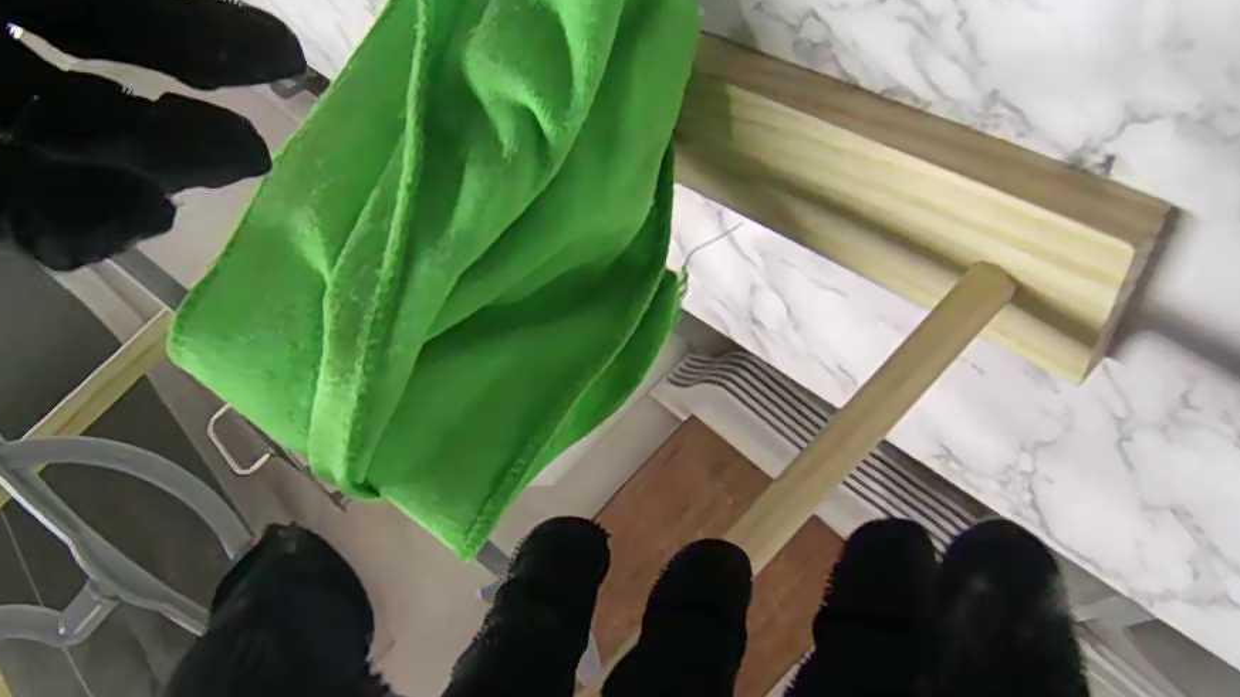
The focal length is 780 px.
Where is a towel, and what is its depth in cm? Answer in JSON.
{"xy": [429, 311], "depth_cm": 24.5}
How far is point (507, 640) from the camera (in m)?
0.13
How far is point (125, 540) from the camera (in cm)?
64.9
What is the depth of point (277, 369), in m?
0.27
